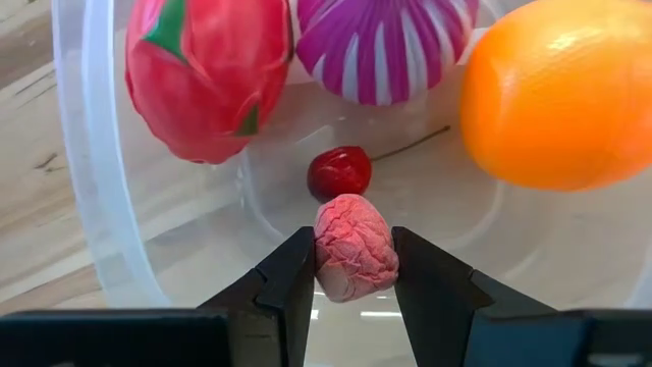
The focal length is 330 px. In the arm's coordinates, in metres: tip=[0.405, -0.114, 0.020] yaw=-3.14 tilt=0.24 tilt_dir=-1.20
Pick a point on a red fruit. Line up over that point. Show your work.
Red fruit: at (340, 167)
Where the gripper would land: (359, 243)
Error right in the picture ≈ -0.007 m
Error up in the picture ≈ 0.024 m
Picture right, in the arm's axes = (cos(yaw), sin(yaw)) = (cos(-3.14), sin(-3.14)) = (-1.000, -0.002)
Picture up, in the arm's axes = (-sin(yaw), cos(yaw)) = (0.002, -1.000)
Move = error right * picture right + error up * picture up = -0.007 * (-1.000, -0.002) + 0.024 * (0.002, -1.000) = (0.007, -0.024) m
Goal = tip + move = (0.405, -0.114) + (0.007, -0.024) = (0.412, -0.138) m
Distance to move = sqrt(0.007^2 + (-0.024)^2) = 0.025 m
Lined up to begin with (within 0.02 m)? 0.025 >= 0.02, so no
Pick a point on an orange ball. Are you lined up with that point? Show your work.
Orange ball: at (557, 91)
Where the gripper would land: (359, 243)
Error right in the picture ≈ 0.047 m
Error up in the picture ≈ 0.045 m
Picture right, in the arm's axes = (cos(yaw), sin(yaw)) = (cos(-3.14), sin(-3.14)) = (-1.000, -0.002)
Picture up, in the arm's axes = (-sin(yaw), cos(yaw)) = (0.002, -1.000)
Move = error right * picture right + error up * picture up = 0.047 * (-1.000, -0.002) + 0.045 * (0.002, -1.000) = (-0.047, -0.045) m
Goal = tip + move = (0.405, -0.114) + (-0.047, -0.045) = (0.358, -0.159) m
Distance to move = sqrt((-0.047)^2 + (-0.045)^2) = 0.065 m
Lined up (within 0.02 m)? 0.065 >= 0.02, so no
